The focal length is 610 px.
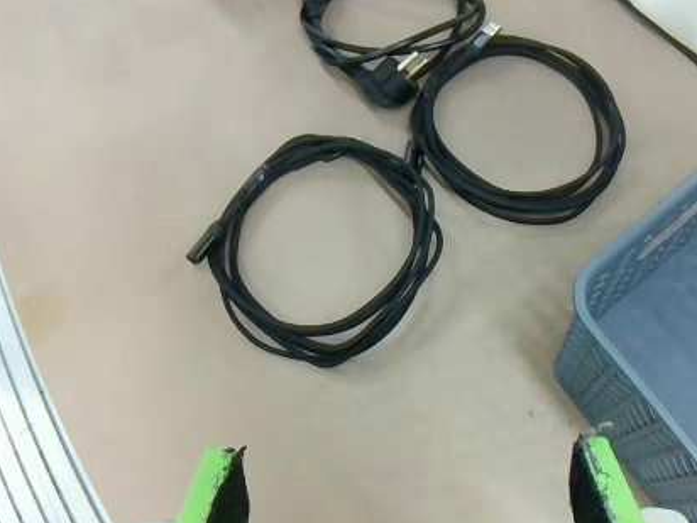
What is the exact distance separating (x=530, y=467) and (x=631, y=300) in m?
0.136

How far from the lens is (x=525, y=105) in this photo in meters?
0.468

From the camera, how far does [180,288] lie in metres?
0.442

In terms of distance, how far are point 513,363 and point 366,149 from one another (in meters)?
0.188

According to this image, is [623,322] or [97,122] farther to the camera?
[97,122]

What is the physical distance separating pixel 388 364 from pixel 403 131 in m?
0.186

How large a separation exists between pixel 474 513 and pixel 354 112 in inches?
12.41

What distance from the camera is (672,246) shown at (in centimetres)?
36.6

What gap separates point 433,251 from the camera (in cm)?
42.2

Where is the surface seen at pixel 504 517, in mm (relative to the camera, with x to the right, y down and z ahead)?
(95, 159, 348)

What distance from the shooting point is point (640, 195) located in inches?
16.64

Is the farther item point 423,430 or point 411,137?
point 411,137

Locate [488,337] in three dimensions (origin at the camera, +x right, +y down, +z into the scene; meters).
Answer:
(0.092, 0.051, 0.397)

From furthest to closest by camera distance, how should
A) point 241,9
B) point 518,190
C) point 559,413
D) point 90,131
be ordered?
point 241,9, point 90,131, point 518,190, point 559,413

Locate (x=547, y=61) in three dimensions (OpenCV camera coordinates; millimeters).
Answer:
(164, -169, 477)

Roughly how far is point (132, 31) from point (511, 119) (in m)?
0.383

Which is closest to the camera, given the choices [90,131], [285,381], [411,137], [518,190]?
[285,381]

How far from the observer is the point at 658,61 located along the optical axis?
0.471m

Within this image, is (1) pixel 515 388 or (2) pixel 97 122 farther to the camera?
(2) pixel 97 122

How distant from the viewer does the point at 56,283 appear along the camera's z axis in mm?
460

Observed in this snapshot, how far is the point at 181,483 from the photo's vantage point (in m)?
0.385

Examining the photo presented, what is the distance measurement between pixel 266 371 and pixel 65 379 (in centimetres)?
16.2

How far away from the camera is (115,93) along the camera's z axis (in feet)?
1.748
